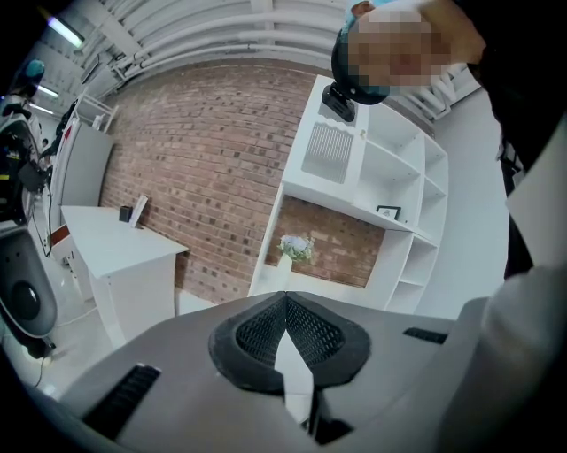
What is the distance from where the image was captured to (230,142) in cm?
76.9

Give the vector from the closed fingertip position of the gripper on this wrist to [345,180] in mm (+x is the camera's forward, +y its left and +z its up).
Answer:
(372, -233, 232)

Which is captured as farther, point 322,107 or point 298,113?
point 298,113

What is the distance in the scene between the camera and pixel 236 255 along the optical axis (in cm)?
81.6

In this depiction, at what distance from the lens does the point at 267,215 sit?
80.4 centimetres

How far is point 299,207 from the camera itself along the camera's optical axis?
79.4 cm

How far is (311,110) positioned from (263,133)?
40.8cm

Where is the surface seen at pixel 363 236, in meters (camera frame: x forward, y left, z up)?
(0.812, -0.535, -0.074)

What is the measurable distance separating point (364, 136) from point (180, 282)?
56.91 inches

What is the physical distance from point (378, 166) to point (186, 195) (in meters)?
1.219

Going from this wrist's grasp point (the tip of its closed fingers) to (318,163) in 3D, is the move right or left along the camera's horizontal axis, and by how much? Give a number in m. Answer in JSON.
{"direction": "right", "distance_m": 0.128}

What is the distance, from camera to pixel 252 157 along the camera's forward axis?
2.552 feet

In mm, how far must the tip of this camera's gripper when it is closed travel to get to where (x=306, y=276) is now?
693

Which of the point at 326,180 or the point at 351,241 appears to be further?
the point at 351,241

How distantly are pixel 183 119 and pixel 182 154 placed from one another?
329 millimetres

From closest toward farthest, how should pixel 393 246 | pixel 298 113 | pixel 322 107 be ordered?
pixel 322 107, pixel 393 246, pixel 298 113

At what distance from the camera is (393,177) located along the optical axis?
2.144 ft

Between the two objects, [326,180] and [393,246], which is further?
[393,246]

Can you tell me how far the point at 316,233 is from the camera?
808 mm

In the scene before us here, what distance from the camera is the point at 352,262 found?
823 mm

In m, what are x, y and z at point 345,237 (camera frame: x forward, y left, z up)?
(0.811, -0.402, -0.077)

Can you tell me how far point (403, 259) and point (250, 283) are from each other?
901 mm

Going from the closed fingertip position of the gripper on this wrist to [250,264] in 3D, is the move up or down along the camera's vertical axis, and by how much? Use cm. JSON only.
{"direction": "down", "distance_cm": 19.9}

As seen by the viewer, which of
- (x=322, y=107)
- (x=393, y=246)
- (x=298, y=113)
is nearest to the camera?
(x=322, y=107)

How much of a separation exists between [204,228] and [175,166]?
52.3cm

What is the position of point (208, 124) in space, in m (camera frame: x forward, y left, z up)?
(0.755, 0.541, 0.736)

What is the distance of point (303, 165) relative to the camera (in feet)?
1.582
